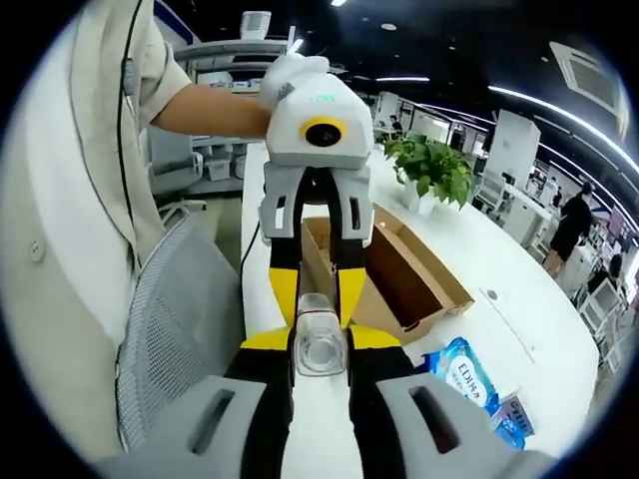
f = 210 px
the potted plant near (434, 170) distance from lens (m):
0.619
closest to lens, the blue wipes pack near (461, 369) or the bottle near (319, 351):
bottle
depth margin pixel (246, 233) over the cardboard shoe box near (410, 283) (m):
0.177
pixel (485, 315) distance from viewpoint (m):
0.362
camera-to-pixel (314, 285) distance (m):
0.394
